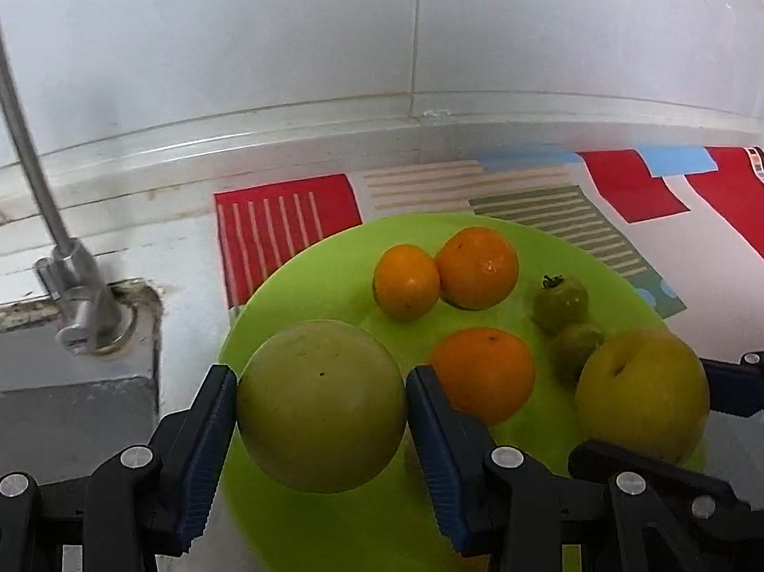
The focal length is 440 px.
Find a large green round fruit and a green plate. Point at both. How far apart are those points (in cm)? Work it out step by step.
Large green round fruit: at (319, 401), depth ≈ 9.9 cm
Green plate: at (362, 561), depth ≈ 11.6 cm
Gap in the image plane ≈ 6.5 cm
Depth gap = 11.6 − 9.9 = 1.7 cm
Total distance = √(gap in the image plane² + depth gap²) = √(6.5² + 1.7²) = 6.7 cm
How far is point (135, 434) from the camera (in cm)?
18.7
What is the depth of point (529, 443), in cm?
15.3
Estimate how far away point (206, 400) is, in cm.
9.8
